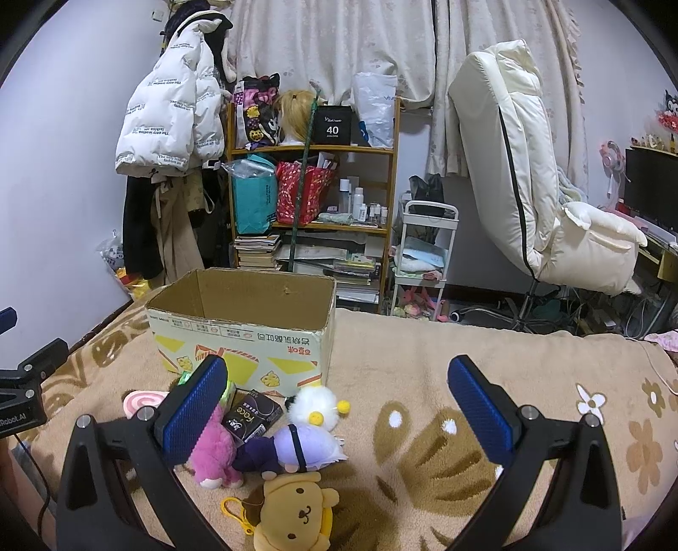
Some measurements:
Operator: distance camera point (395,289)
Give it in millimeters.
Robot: 973 millimeters
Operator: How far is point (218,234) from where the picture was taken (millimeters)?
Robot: 1162 millimeters
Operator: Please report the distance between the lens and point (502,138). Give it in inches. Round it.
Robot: 21 inches
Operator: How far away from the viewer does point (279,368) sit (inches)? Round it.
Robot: 11 inches
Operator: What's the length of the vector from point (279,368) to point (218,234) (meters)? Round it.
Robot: 1.07 meters
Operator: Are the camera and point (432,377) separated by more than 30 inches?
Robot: No
